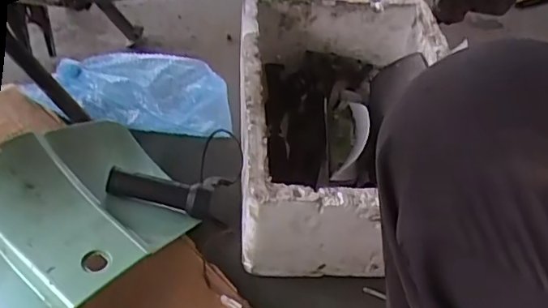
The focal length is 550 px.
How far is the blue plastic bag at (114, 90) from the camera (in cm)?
83.6
